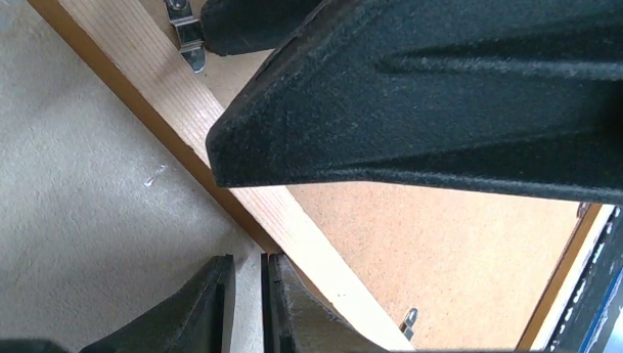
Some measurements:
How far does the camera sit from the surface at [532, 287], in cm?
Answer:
~30.1 centimetres
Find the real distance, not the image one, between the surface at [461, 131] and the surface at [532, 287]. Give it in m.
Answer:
~0.265 metres
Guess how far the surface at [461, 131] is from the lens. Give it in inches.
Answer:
~3.1 inches
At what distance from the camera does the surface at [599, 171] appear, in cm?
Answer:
~8.0 centimetres
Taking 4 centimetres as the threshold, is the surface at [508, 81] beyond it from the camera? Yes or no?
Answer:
yes
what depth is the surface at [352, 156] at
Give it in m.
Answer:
~0.079 metres
